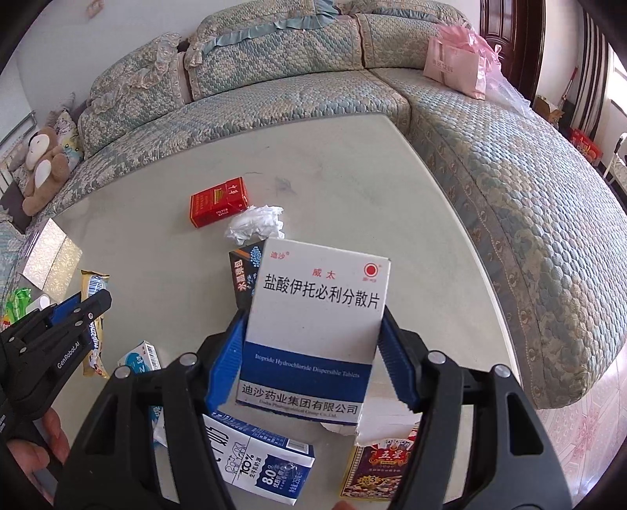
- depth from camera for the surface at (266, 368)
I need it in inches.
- 3.8 inches
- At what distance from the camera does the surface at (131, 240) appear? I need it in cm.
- 33.6 centimetres
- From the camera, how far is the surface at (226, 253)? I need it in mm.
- 293 millimetres
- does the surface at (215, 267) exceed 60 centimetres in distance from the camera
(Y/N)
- N
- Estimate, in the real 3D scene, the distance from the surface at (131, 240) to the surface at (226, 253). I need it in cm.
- 21.7 centimetres
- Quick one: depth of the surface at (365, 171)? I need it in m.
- 0.352 metres
